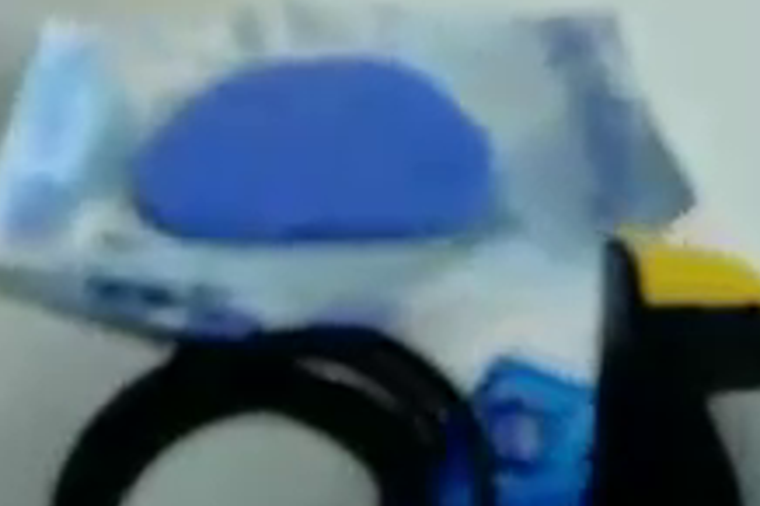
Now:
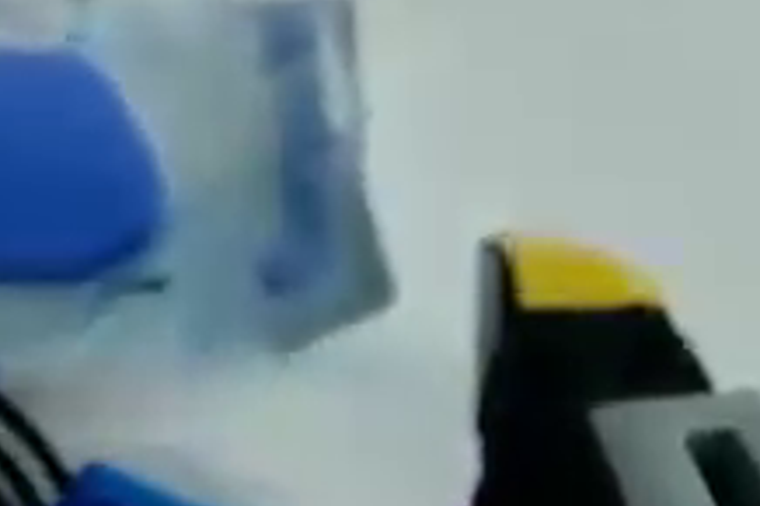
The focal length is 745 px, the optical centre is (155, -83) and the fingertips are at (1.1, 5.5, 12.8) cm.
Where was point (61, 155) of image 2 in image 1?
[405, 138]
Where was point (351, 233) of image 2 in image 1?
[657, 171]
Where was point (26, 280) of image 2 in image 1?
[391, 235]
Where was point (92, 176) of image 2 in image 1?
[437, 151]
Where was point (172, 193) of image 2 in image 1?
[502, 158]
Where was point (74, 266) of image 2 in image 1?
[436, 220]
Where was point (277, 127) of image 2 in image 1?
[576, 105]
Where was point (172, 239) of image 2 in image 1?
[512, 190]
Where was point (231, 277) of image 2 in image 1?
[568, 213]
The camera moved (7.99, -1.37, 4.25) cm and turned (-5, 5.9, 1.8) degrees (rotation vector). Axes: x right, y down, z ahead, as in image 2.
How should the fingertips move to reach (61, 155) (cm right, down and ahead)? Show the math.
Same point in image 1: (405, 138)
Lens distortion: too large to triangulate
Estimated depth ~ 18.0 cm
Right of the camera ~ -2.4 cm
Down from the camera ~ 6.0 cm
From the fingertips = (right, down, depth) - fingertips = (-2.4, 6.0, 18.0) - (1.1, 5.5, 12.8) = (-3.5, 0.5, 5.2) cm
Would the fingertips close on that exact spot? no
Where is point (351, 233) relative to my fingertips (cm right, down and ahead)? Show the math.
Same point in image 1: (657, 171)
Lens distortion: too large to triangulate
Estimated depth ~ 13.2 cm
Right of the camera ~ 3.8 cm
Down from the camera ~ 6.2 cm
From the fingertips = (right, down, depth) - fingertips = (3.8, 6.2, 13.2) - (1.1, 5.5, 12.8) = (2.7, 0.7, 0.4) cm
Would the fingertips close on that exact spot? maybe
